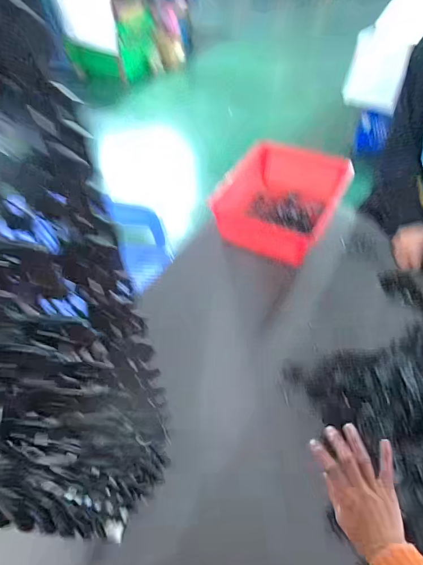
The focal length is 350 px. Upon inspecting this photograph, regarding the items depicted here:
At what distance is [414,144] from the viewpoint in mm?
888

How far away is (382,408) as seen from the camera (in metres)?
0.692

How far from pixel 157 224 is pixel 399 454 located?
106.4cm

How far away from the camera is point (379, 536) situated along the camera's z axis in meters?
0.427

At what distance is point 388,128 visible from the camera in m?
0.940

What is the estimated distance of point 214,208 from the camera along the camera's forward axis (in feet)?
3.516

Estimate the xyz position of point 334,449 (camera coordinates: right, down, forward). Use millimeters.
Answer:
(171, 232, 491)

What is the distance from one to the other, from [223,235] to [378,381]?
582 mm

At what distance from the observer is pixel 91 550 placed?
560mm

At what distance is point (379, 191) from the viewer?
1.002m

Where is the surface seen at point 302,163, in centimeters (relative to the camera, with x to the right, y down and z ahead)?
(30.7, -40.0, 118.6)

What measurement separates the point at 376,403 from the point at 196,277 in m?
0.570

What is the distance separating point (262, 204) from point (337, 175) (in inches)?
10.11

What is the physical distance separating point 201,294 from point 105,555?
640 mm

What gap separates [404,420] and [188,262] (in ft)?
2.178

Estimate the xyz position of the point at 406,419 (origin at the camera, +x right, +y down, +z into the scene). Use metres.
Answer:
(0.371, 0.261, 0.672)

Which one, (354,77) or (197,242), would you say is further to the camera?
(354,77)

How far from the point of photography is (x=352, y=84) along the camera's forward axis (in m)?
2.315

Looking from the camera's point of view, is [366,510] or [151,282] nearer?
[366,510]

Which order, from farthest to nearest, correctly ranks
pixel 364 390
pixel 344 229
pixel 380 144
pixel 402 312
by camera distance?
1. pixel 344 229
2. pixel 380 144
3. pixel 402 312
4. pixel 364 390

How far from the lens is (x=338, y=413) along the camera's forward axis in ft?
2.357

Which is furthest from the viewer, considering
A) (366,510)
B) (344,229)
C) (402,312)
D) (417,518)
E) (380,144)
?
(344,229)

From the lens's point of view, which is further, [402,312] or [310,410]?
[402,312]
